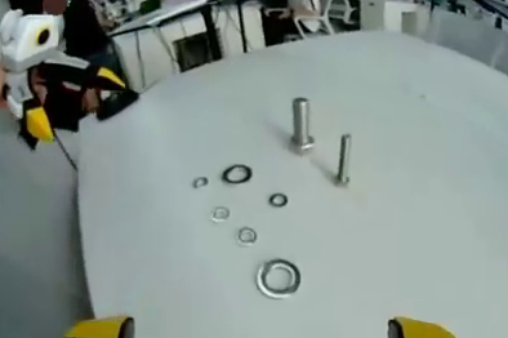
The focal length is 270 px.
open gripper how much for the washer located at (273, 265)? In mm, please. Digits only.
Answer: 35
